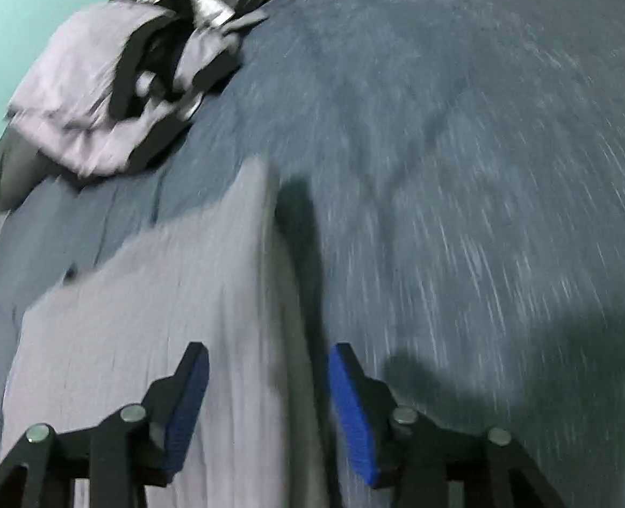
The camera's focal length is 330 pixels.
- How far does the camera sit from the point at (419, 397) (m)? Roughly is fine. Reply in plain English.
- The distance between the lens and the point at (419, 397) is 0.14 meters.
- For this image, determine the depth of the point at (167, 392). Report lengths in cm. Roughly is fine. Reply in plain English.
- The camera sees the point at (167, 392) at a depth of 8 centimeters.
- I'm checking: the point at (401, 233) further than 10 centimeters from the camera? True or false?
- true
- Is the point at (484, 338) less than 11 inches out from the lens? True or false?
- true
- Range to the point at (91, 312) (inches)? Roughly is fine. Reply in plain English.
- The point at (91, 312) appears at a camera distance of 10 inches.
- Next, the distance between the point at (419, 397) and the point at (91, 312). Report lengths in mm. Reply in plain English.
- In the real scene, the point at (419, 397) and the point at (91, 312) are separated by 286 millimeters, point to point.
